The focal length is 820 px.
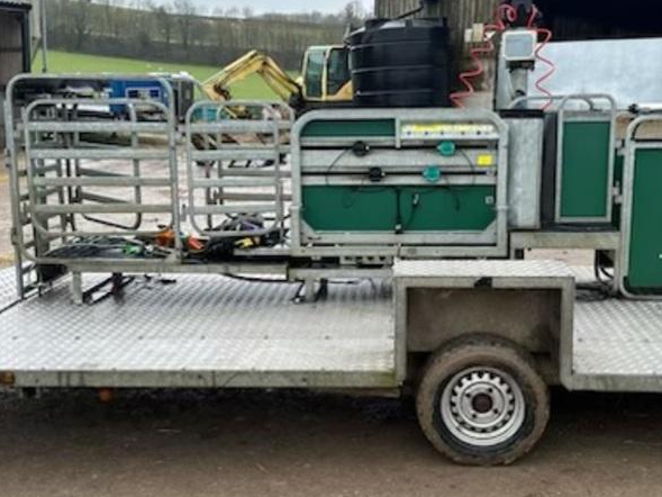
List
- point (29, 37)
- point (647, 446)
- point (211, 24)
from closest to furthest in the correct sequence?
point (647, 446) → point (29, 37) → point (211, 24)

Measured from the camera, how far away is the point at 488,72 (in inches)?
235

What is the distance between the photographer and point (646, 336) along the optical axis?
4.43m

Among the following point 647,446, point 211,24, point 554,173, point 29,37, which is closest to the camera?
point 647,446

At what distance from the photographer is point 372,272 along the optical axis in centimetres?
507

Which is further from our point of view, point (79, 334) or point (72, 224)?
point (72, 224)

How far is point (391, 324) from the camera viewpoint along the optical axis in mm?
4691

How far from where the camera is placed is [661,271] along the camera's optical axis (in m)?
5.03

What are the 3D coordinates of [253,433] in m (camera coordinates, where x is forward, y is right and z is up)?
(4.55, -0.42, -1.01)

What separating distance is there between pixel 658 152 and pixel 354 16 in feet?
119

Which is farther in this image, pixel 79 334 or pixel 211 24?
pixel 211 24

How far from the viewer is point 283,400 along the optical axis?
5.01m

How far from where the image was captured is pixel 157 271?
525cm

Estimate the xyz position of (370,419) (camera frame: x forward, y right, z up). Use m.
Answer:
(4.68, 0.23, -0.98)

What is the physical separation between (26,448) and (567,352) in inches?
113

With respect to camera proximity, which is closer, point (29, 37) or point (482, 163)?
point (482, 163)

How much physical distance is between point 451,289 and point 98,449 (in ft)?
6.70

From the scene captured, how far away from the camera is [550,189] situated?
202 inches

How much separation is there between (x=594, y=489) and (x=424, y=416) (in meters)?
0.86

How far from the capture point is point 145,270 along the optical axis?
5228 millimetres

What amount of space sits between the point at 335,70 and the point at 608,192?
575 inches

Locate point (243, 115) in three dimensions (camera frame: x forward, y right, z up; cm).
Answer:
(876, -92, 141)

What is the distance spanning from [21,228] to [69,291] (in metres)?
0.56
